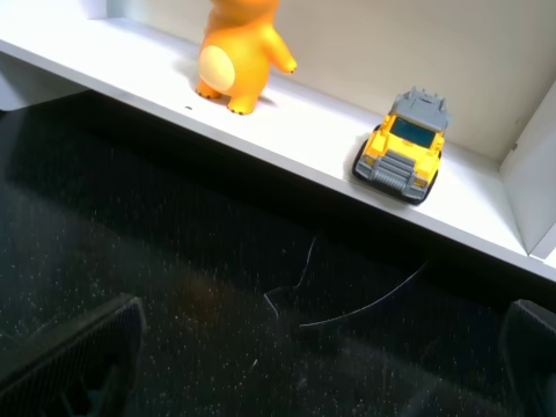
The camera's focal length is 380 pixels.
Estimate the toy truck's real width, not how big it looks in the image. [cm]
about 5.4 centimetres
How far does the toy truck lie from the point of view of this shot in cm?
about 27.6 centimetres
